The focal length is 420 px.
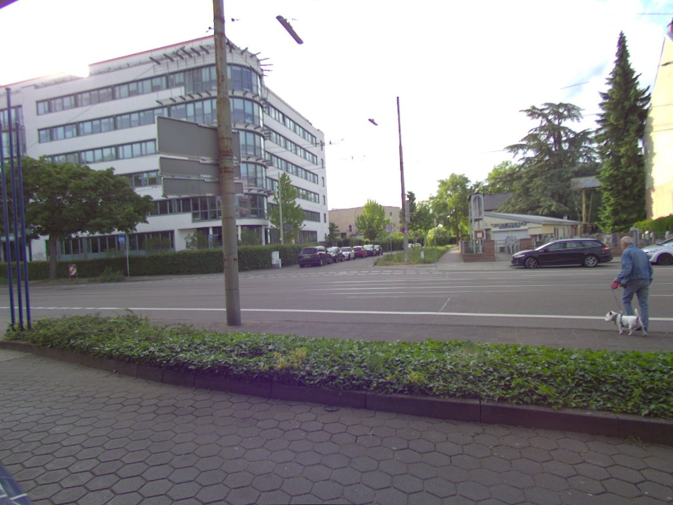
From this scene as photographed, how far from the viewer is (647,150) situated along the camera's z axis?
3823cm

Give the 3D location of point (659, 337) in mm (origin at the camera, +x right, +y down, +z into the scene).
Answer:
(4964, 1279, 6716)

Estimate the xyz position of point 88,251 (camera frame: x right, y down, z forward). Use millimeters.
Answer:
(-27714, -114, 45698)

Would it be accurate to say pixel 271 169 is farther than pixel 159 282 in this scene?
Yes

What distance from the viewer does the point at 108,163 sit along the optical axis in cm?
4402

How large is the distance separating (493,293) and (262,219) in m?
32.6

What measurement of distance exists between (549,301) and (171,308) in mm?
11408

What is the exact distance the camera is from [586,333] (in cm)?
717

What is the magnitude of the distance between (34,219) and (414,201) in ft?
102

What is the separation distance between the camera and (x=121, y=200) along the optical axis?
3131 cm

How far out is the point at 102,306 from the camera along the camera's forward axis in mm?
15389

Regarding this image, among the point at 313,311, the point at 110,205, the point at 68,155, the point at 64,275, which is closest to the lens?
the point at 313,311

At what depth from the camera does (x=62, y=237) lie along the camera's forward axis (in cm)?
3135

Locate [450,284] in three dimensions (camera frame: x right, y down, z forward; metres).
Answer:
(4.43, 1.20, 16.61)

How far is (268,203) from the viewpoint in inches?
1998

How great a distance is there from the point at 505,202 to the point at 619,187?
124 feet

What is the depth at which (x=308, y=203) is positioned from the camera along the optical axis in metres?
65.2

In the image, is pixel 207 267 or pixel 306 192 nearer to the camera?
pixel 207 267

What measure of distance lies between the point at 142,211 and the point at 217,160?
26.2 m

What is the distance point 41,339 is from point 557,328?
9.38m

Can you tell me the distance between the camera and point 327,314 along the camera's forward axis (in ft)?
35.9

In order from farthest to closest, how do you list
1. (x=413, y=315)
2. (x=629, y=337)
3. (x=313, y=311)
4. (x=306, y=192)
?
(x=306, y=192)
(x=313, y=311)
(x=413, y=315)
(x=629, y=337)

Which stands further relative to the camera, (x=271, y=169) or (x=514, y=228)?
(x=271, y=169)
